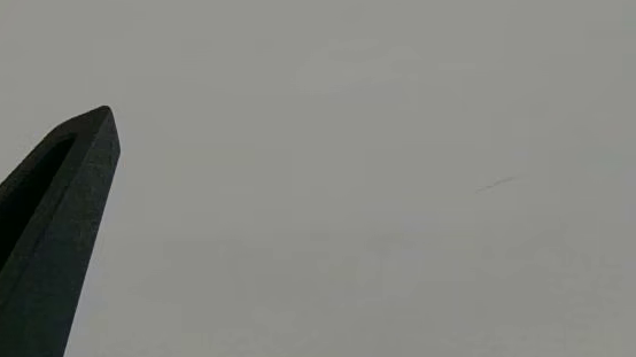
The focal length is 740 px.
Which is the closer of the two, the surface at 355,312 or the surface at 381,8?
The surface at 355,312.
Depth estimate for the surface at 558,220, please. (Unit: cm) Roughly is fine.
31 cm.
How far off is the surface at 440,217 from whoever took this picture in cm? Roughly is fine.
31 cm.
For this image, determine the depth of the surface at 215,201. (Unit: cm) Roughly is fine.
33 cm.
Say the depth of the surface at 297,243. (Unit: cm) Roughly is fine.
31 cm.
Give the 3D distance separating the surface at 248,307 and the surface at 558,220. (Unit: cm) Roughly is fine.
13 cm.
